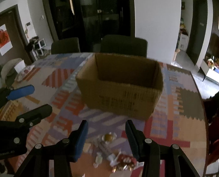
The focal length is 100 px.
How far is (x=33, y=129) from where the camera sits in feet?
0.966

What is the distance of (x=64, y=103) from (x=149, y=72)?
0.359 meters

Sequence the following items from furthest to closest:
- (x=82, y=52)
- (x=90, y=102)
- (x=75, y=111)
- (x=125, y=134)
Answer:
(x=82, y=52)
(x=75, y=111)
(x=90, y=102)
(x=125, y=134)

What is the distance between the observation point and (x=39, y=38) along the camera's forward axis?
1.511 metres

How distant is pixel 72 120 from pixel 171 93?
434 millimetres

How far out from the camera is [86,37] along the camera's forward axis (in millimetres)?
1516

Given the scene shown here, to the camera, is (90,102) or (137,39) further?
(137,39)

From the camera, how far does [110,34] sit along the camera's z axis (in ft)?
2.252

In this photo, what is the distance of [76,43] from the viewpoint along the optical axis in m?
0.794

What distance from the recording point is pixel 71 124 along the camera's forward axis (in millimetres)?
315

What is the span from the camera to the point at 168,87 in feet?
1.320

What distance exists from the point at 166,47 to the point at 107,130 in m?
1.350

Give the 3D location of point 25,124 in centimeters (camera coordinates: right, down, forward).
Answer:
(-9.3, 3.8, 7.2)

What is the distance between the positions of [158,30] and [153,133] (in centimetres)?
125.8

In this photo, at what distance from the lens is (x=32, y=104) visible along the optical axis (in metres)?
0.396

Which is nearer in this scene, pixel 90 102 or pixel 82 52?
pixel 90 102

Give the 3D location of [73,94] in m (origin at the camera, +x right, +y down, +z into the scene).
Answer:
(-0.160, 0.027, 0.415)

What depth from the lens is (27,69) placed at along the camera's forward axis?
632 mm

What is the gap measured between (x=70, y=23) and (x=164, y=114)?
1939mm

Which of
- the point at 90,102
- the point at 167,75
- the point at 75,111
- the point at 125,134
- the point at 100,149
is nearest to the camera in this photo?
the point at 100,149

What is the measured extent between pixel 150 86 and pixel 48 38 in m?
2.150

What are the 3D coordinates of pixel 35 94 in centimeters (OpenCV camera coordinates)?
(-42.6, 2.8, 44.5)

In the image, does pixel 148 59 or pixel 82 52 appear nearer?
pixel 148 59
